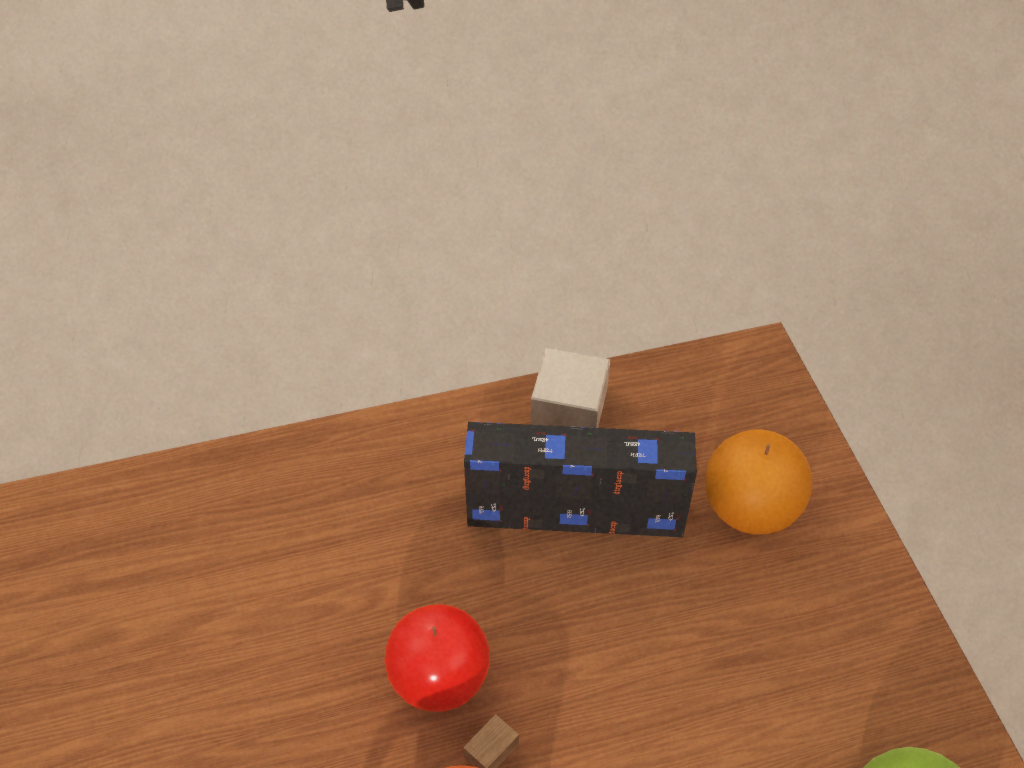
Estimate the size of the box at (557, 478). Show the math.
Actual span ≈ 16.7 cm
Opposite edges: (465, 474), (693, 485)
Apparent span = √((693 - 465)² + (485 - 474)²) = 228 px
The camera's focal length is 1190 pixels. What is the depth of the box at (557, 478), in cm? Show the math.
Depth = focal length × actual span / apparent span = 1190 × 16.7 / 228 = 87.2 cm
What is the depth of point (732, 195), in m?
2.19
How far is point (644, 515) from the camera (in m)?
0.90
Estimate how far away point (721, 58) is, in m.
2.45
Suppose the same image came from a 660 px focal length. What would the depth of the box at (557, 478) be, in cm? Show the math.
Depth = focal length × actual span / apparent span = 660 × 16.7 / 228 = 48.3 cm
